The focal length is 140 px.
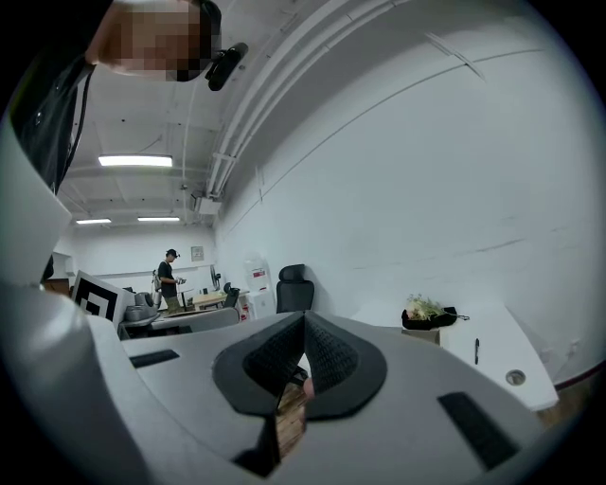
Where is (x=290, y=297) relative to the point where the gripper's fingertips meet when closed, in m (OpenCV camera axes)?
(-0.126, 0.492, 1.227)

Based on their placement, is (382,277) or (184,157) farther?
(184,157)

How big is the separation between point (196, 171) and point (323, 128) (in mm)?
3185

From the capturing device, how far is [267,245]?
1.910 meters

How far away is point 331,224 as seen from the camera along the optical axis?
112.1cm

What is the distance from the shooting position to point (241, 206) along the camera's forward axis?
102.66 inches

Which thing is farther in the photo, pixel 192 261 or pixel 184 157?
pixel 192 261

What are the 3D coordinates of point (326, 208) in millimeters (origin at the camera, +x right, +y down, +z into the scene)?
(184, -273, 1153)

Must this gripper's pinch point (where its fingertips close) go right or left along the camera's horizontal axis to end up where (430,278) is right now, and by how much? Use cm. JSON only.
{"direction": "right", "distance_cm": 70.5}

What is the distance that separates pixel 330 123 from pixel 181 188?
288.8cm

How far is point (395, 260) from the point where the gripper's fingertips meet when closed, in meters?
0.877

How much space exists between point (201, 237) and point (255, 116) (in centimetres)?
507.7

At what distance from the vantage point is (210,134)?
204.0 centimetres

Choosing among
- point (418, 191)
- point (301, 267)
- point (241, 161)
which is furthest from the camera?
point (241, 161)

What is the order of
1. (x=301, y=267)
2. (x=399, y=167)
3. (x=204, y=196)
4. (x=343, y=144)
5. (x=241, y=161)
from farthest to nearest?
(x=204, y=196)
(x=241, y=161)
(x=301, y=267)
(x=343, y=144)
(x=399, y=167)

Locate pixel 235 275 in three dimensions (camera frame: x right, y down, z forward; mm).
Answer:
(-1656, 804, 3212)

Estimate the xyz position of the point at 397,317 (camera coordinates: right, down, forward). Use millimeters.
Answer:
(553, 450, 701)

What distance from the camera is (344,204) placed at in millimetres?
1029

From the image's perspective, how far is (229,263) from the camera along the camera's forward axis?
3526mm

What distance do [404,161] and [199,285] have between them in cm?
616.7

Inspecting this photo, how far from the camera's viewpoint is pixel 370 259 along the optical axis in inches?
35.28

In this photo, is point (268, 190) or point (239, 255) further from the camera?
point (239, 255)

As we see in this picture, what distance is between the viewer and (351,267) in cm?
100.4

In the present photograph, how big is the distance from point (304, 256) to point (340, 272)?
1.370ft

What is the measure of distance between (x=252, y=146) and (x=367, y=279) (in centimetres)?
280.6

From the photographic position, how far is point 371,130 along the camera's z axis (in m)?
0.803

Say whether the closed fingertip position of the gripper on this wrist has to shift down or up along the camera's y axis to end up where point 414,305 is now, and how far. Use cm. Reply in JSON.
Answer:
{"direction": "down", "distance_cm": 28.4}
